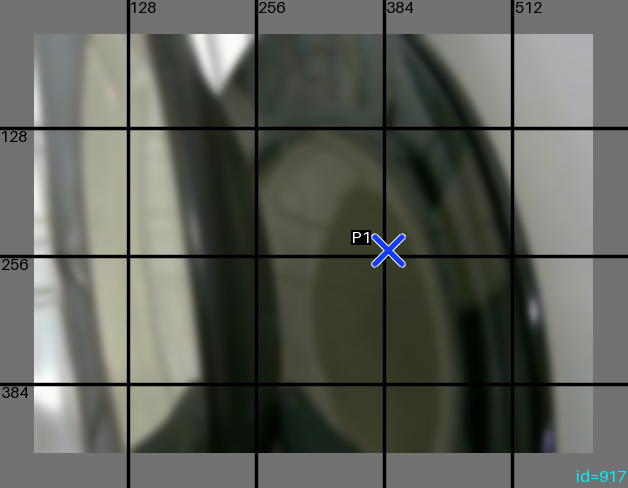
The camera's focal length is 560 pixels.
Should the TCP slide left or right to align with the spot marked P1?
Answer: right
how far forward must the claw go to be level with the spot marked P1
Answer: 2.5 centimetres
